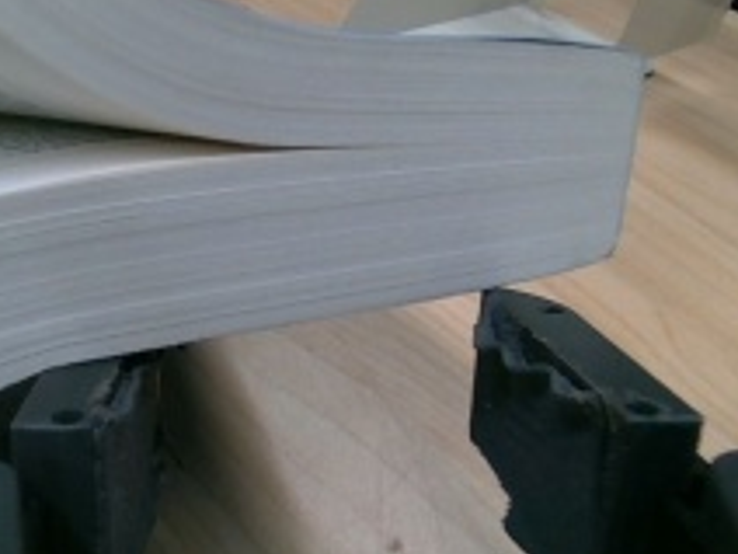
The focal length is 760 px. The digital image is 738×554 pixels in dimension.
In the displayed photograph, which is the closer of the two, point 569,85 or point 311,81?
point 311,81

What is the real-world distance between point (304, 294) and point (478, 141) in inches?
1.16

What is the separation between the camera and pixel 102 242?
0.078 meters

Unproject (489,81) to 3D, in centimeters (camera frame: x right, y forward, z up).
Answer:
(1.4, 9.8, 2.4)

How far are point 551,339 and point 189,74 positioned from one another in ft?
0.166

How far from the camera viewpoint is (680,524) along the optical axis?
2.90 inches

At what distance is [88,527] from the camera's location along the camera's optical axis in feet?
0.222

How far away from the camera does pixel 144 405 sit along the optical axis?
83mm

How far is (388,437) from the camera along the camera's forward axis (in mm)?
196

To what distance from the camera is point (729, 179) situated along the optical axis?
314 mm

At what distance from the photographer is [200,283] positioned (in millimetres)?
86

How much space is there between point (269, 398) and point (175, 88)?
5.15 inches

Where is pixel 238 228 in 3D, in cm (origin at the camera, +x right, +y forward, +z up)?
(-1.5, 8.6, 0.6)

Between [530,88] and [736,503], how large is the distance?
5.5 centimetres

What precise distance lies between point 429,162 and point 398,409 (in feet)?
0.388

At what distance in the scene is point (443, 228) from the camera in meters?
0.101

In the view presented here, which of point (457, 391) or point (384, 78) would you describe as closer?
point (384, 78)

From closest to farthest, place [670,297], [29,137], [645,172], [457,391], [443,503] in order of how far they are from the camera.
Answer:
[29,137] → [443,503] → [457,391] → [670,297] → [645,172]

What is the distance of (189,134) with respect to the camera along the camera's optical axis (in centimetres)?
8.3

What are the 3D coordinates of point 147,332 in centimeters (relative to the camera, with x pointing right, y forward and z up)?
(-2.5, 8.4, -0.6)

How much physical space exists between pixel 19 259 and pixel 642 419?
0.063 meters

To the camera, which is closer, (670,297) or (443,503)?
(443,503)

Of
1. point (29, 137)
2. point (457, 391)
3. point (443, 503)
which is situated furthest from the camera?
point (457, 391)
